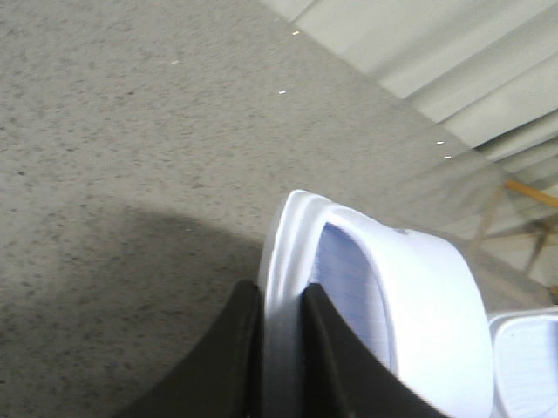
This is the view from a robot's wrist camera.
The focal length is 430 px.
Input: Depth reading at pixel (x=419, y=82)?
A: 235.5 inches
B: 111.7 inches
C: 25.1 inches
D: 53.0 inches
Output: C
Input: How far is pixel (x=399, y=59) from me, looking through this camera?
A: 46.4 inches
B: 11.5 inches
C: 5.8 inches
D: 23.1 inches
Output: D
Input: Is pixel (x=486, y=144) or is pixel (x=71, y=81) the farther one from the camera?
A: pixel (x=486, y=144)
B: pixel (x=71, y=81)
Output: A
Input: Depth comparison between pixel (x=90, y=27) and pixel (x=83, y=228): which is farther?
A: pixel (x=83, y=228)
B: pixel (x=90, y=27)
Output: B
Input: What's the distance to pixel (x=459, y=131) from the camera position?
A: 31.5 inches
B: 18.1 inches
Output: A
Input: Calculate the distance from pixel (x=90, y=27) to pixel (x=83, y=228).
A: 5.3 inches
B: 3.2 inches
Output: A
Input: What distance is there between pixel (x=71, y=81) and pixel (x=486, y=144)?
A: 32.6 inches
B: 17.7 inches
Output: A
